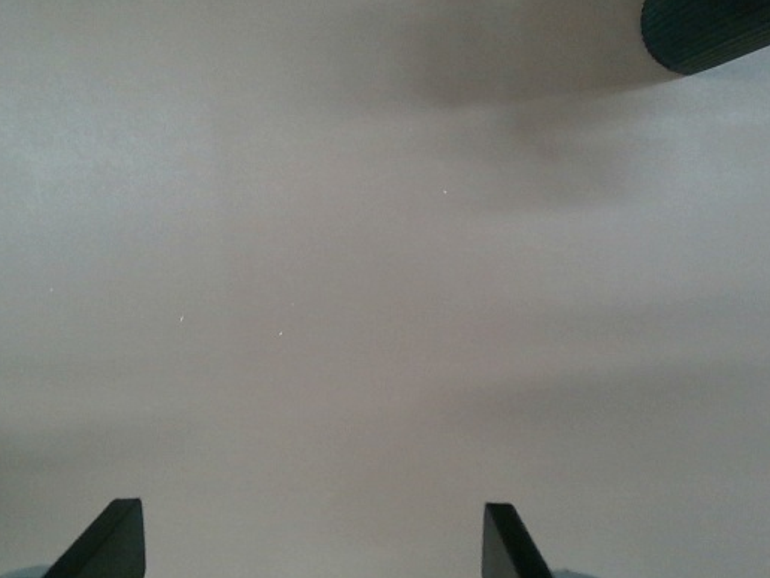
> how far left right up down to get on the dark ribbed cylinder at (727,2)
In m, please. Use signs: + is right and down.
[0.265, -0.239]
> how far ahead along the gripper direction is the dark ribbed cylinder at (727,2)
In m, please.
0.252
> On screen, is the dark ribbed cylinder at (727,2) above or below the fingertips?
above
